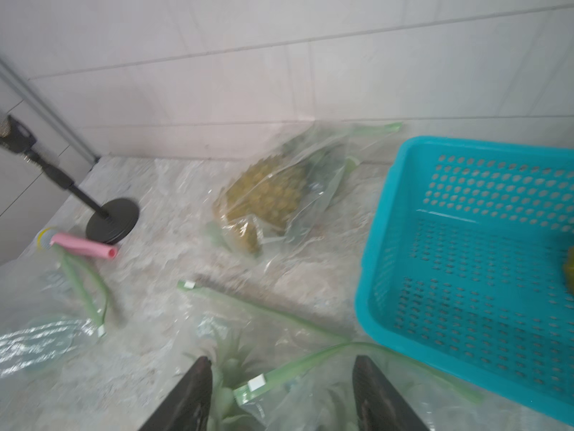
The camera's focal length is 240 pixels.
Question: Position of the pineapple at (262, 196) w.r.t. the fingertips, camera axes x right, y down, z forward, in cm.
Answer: [-2.7, -9.0, 23.2]

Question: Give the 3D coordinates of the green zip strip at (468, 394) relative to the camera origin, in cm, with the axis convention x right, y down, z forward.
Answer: [20.4, 16.8, 26.3]

